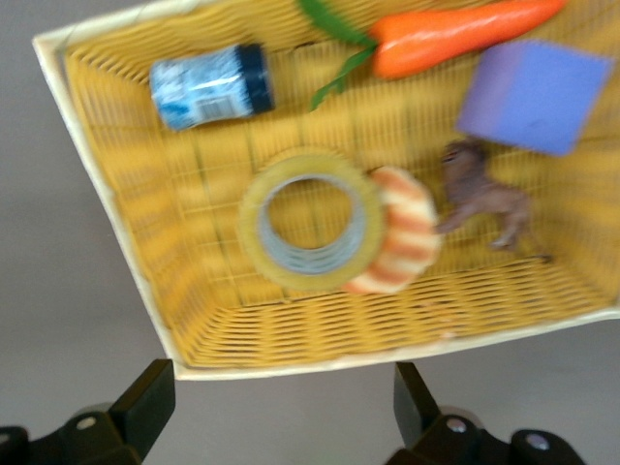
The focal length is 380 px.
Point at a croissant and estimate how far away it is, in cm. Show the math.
Position in the image: (402, 243)
Edge pixels: (385, 292), (413, 179)
Size in pixels = sqrt((413 - 385)^2 + (292 - 179)^2) = 116 px
Actual size: about 10.1 cm
Depth = focal length * actual size / size in pixels = 380 * 10.1 / 116 = 33.1 cm
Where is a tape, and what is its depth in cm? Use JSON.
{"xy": [310, 221], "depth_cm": 33.9}
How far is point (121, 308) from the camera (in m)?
0.371
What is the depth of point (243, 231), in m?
0.285
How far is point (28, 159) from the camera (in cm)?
31.9
